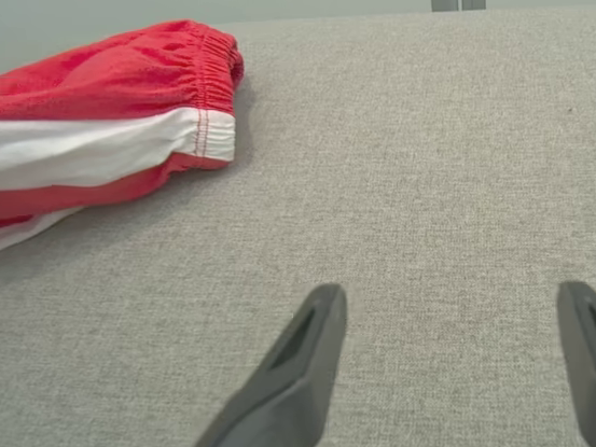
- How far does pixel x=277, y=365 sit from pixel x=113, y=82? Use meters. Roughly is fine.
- Approx. 0.22 m.
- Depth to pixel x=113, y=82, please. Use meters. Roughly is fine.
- Approx. 0.27 m.
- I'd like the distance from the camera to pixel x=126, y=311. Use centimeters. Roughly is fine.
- Approx. 24 cm.
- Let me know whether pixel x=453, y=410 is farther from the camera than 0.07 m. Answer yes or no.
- Yes.
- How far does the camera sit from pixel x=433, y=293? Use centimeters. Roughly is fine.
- Approx. 20 cm.
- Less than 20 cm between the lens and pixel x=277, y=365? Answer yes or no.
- Yes.
